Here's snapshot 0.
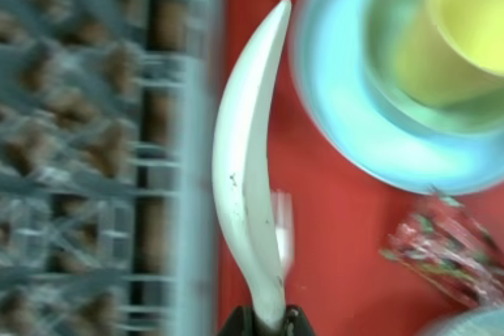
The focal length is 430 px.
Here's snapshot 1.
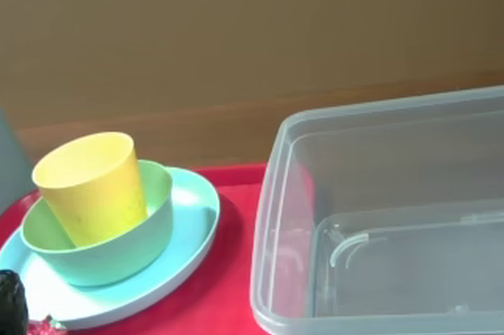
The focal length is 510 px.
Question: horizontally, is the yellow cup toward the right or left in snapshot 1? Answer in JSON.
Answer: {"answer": "left"}

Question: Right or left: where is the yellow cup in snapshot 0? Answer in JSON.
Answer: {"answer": "right"}

